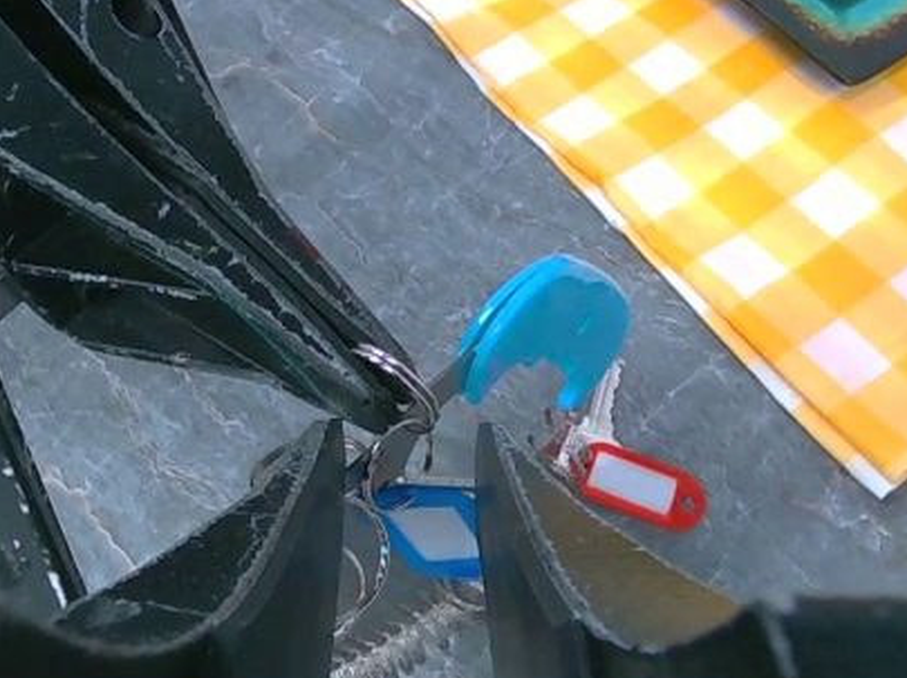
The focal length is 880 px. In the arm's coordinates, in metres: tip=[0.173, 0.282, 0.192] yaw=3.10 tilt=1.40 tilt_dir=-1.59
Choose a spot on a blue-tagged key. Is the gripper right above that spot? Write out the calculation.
Blue-tagged key: at (428, 513)
Where the gripper would land: (429, 492)
Gap right in the image ≈ -0.001 m
Gap up in the image ≈ -0.003 m
Image right, in the arm's axes = (cos(yaw), sin(yaw)) = (cos(3.10), sin(3.10)) = (-0.999, 0.042)
Image up, in the arm's axes = (-sin(yaw), cos(yaw)) = (-0.042, -0.999)
Move = gap right × image right + gap up × image up = -0.001 × (-0.999, 0.042) + (-0.003) × (-0.042, -0.999) = (0.001, 0.003) m
New position = tip + move = (0.173, 0.282) + (0.001, 0.003) = (0.174, 0.285) m
Distance to move = √(0.001² + 0.003²) = 0.003 m
Lined up (within 0.02 m)? 0.003 < 0.02, so yes
